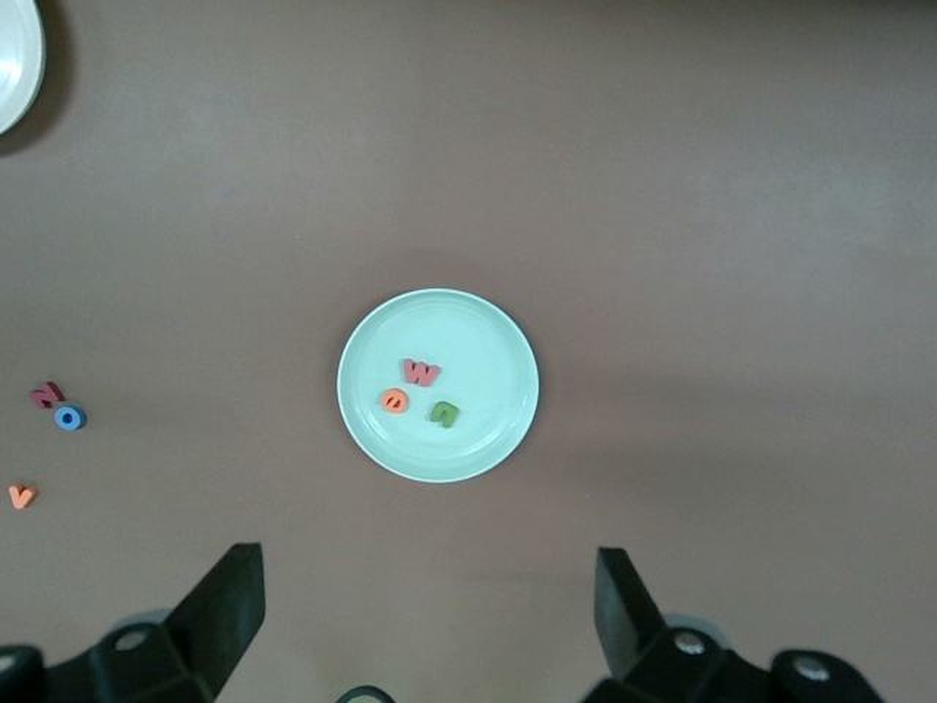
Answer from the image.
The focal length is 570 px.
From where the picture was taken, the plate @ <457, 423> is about 59 centimetres away.
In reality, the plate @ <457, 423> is 20 centimetres wide.
